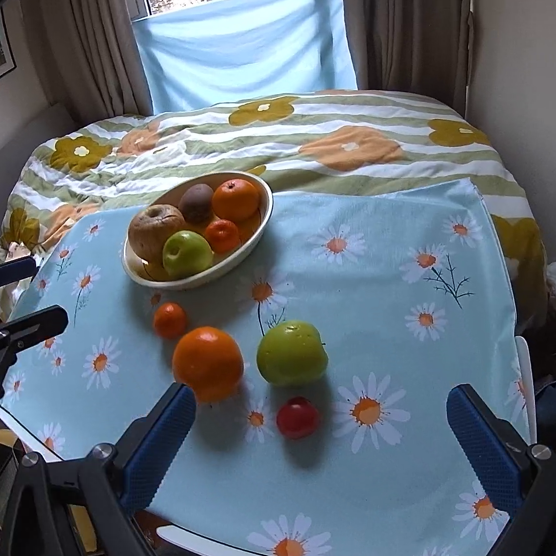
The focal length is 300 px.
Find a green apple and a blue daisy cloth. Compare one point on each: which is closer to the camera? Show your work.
Green apple: pixel (292, 355), depth ≈ 20.7 cm
Blue daisy cloth: pixel (400, 280), depth ≈ 29.2 cm
Depths: 20.7 < 29.2
Answer: green apple
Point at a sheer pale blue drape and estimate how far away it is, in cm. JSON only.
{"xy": [262, 51], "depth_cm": 107.8}
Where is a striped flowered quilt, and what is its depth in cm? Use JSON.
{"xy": [332, 142], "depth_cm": 78.6}
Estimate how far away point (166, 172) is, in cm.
81.8
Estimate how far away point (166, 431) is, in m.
0.084
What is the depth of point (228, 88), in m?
1.226
